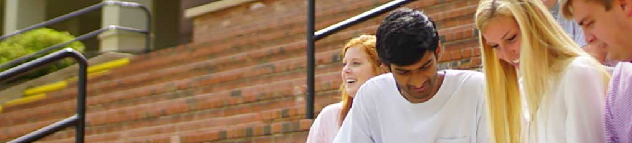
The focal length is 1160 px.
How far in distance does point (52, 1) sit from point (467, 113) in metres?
18.2

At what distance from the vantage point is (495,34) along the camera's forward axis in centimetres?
278

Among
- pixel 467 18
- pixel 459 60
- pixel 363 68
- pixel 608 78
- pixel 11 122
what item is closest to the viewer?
pixel 608 78

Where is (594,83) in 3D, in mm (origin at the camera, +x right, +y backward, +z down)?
(628, -2628, 26)

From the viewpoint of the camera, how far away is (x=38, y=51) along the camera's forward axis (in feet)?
40.3

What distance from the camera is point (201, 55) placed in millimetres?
10004

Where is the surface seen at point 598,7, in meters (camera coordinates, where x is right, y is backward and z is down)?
(0.53, -2.18, -0.12)

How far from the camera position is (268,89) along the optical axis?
7.60 metres

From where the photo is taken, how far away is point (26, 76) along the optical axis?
12057mm

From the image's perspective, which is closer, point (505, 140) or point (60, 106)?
point (505, 140)

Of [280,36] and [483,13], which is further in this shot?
[280,36]

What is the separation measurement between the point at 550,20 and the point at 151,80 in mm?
7561

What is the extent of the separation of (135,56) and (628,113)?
9.45 m

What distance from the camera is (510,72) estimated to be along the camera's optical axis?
114 inches

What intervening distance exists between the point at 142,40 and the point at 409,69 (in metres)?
12.3

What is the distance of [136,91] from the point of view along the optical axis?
960 cm

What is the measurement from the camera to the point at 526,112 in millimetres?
2789

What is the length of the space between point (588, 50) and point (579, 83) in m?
0.08

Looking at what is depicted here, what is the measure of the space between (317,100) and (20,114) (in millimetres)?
4815

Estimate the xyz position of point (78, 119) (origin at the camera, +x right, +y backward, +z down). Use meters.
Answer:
(-1.06, -5.18, 0.22)

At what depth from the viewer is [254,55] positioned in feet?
29.1

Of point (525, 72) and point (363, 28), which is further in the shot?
point (363, 28)

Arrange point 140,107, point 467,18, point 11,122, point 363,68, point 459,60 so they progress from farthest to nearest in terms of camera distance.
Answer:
point 11,122 → point 140,107 → point 467,18 → point 459,60 → point 363,68
